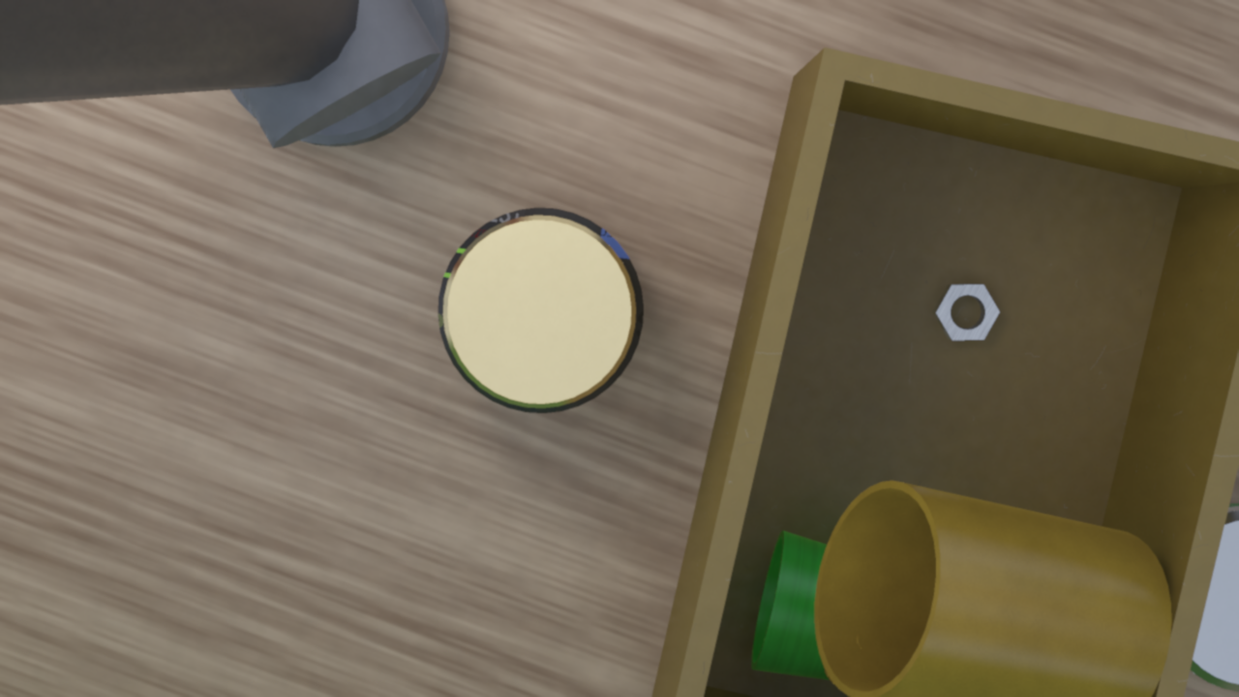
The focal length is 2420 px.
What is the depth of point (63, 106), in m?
1.13
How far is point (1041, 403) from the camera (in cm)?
113.8
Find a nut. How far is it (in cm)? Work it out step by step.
Pixel: (984, 318)
Edge pixels: (932, 311), (999, 311)
Span in pixels = 999 - 932 = 67 px
Actual span ≈ 3.1 cm
Depth = focal length × actual span / span in pixels = 2420 × 3.1 / 67 = 112.0 cm
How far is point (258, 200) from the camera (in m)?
1.14
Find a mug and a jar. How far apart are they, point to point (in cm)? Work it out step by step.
Mug: pixel (989, 601), depth ≈ 93.6 cm
Jar: pixel (540, 310), depth ≈ 101.5 cm
Offset across the image ≈ 21.0 cm
Depth offset = 101.5 - 93.6 = 7.9 cm
Total distance = √(offset across the image² + depth offset²) = √(21.0² + 7.9²) = 22.4 cm
